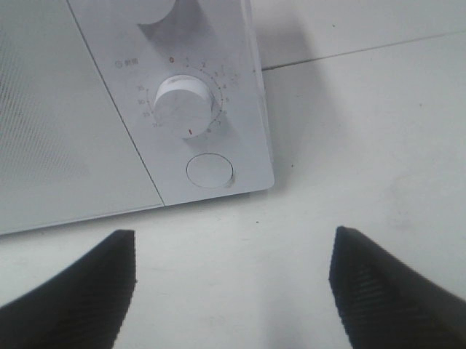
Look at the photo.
> What is the two-direction offset between the gripper axis and the microwave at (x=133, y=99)? Give it in millimeters. No need to be exact. Spell it out.
left sixty-three millimetres and up twenty-four millimetres
> What's the left-right separation from the fingertips to the round button at (x=209, y=170)? Give it in millimeters. No need to be exact. Spell it out.
left fifteen millimetres
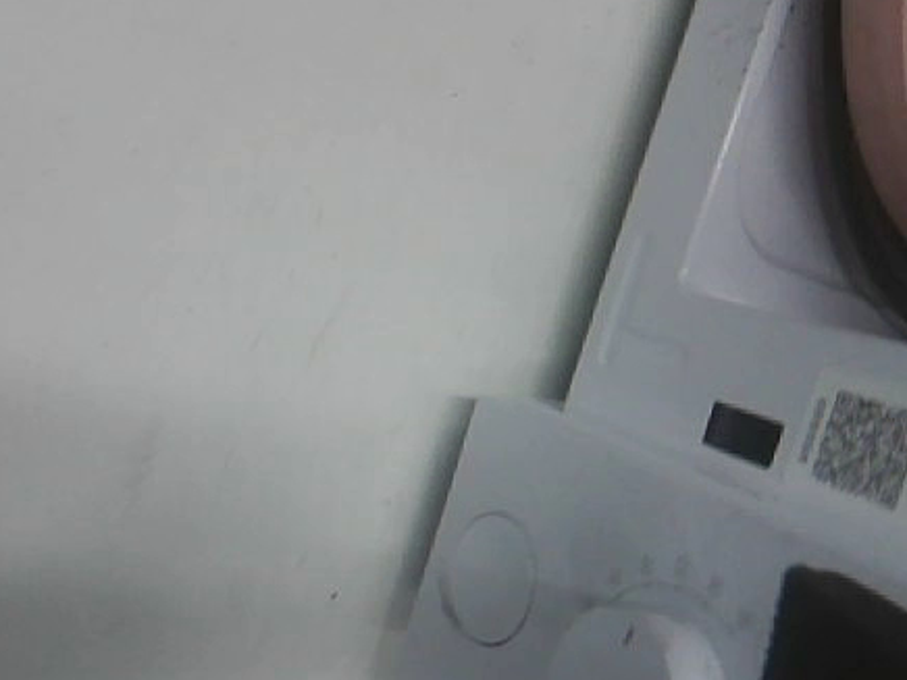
> What's the left-right separation from the fingertips to the round button at (x=487, y=585)? Give it in millimeters. No need to be exact. Spell it out.
right thirty-five millimetres
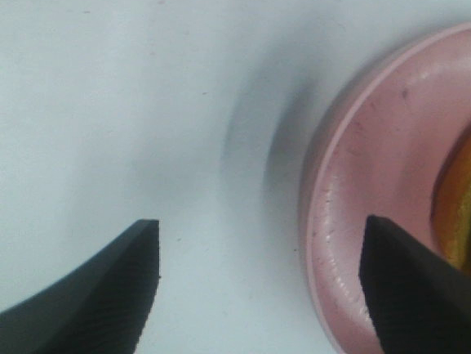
> What's the left-right separation from the fingertips to the pink plate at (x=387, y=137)? Give it in millimeters. No need to be exact. Spell it out.
right sixty-eight millimetres
